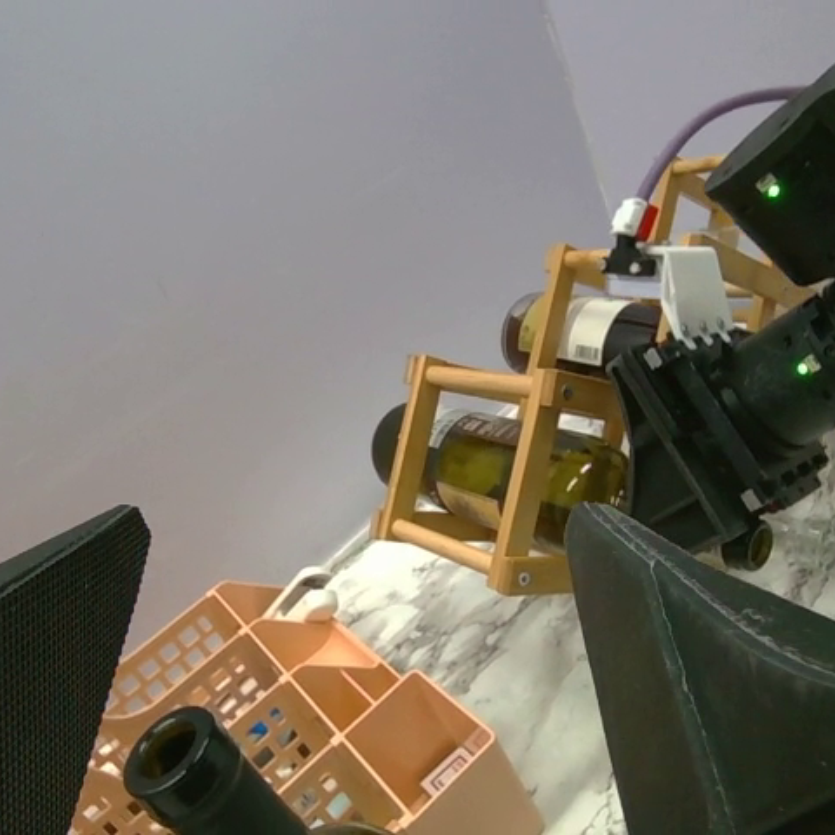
1. Subtracting the camera distance of the dark bottle at (197, 783) from that of the wine bottle at (474, 439), is the result positive or negative?
positive
2. Suppose I flip the picture like a mirror. Where does the dark bottle at (197, 783) land relative to the wine bottle at (474, 439): right or left?
right
3. Does the dark bottle at (197, 783) fail to be farther from the camera than the wine bottle at (474, 439)?
yes
4. If the dark bottle at (197, 783) were nudged slightly to the right in the image, would the gap between it and the wine bottle at (474, 439) in the photo shrink?
yes
